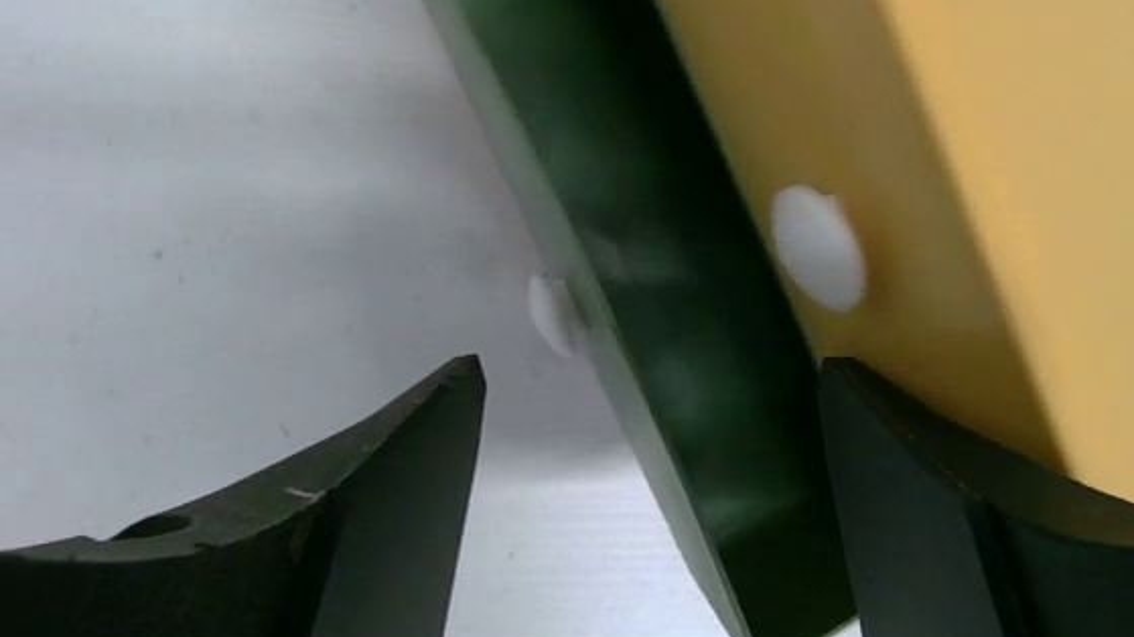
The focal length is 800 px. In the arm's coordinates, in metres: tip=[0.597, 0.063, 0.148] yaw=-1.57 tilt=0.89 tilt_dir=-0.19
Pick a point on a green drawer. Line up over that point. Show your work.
Green drawer: at (650, 266)
Spot straight below the gripper: (556, 323)
Offset right in the picture ≈ 0.023 m
Offset up in the picture ≈ 0.021 m
Picture right, in the arm's axes = (cos(yaw), sin(yaw)) = (cos(-1.57), sin(-1.57)) = (0.001, -1.000)
Picture up, in the arm's axes = (-sin(yaw), cos(yaw)) = (1.000, 0.001)
Move = offset right × picture right + offset up × picture up = 0.023 × (0.001, -1.000) + 0.021 × (1.000, 0.001) = (0.021, -0.023) m
Goal = tip + move = (0.597, 0.063) + (0.021, -0.023) = (0.618, 0.040) m
Length of the move = √(0.021² + (-0.023)²) = 0.031 m
Already lined up (within 0.02 m)? 0.031 ≥ 0.02, so no
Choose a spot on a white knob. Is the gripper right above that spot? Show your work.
White knob: at (816, 250)
Spot straight below the gripper: (556, 323)
Offset right in the picture ≈ 0.021 m
Offset up in the picture ≈ 0.022 m
Picture right, in the arm's axes = (cos(yaw), sin(yaw)) = (cos(-1.57), sin(-1.57)) = (0.001, -1.000)
Picture up, in the arm's axes = (-sin(yaw), cos(yaw)) = (1.000, 0.001)
Move = offset right × picture right + offset up × picture up = 0.021 × (0.001, -1.000) + 0.022 × (1.000, 0.001) = (0.022, -0.021) m
Goal = tip + move = (0.597, 0.063) + (0.022, -0.021) = (0.619, 0.042) m
Length of the move = √(0.022² + (-0.021)²) = 0.030 m
Lined up (within 0.02 m)? 0.030 ≥ 0.02, so no
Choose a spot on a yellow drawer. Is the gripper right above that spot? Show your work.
Yellow drawer: at (1015, 61)
Spot straight below the gripper: (556, 323)
Offset right in the picture ≈ 0.033 m
Offset up in the picture ≈ 0.045 m
Picture right, in the arm's axes = (cos(yaw), sin(yaw)) = (cos(-1.57), sin(-1.57)) = (0.001, -1.000)
Picture up, in the arm's axes = (-sin(yaw), cos(yaw)) = (1.000, 0.001)
Move = offset right × picture right + offset up × picture up = 0.033 × (0.001, -1.000) + 0.045 × (1.000, 0.001) = (0.045, -0.033) m
Goal = tip + move = (0.597, 0.063) + (0.045, -0.033) = (0.642, 0.030) m
Length of the move = √(0.045² + (-0.033)²) = 0.056 m
Lined up (within 0.02 m)? 0.056 ≥ 0.02, so no
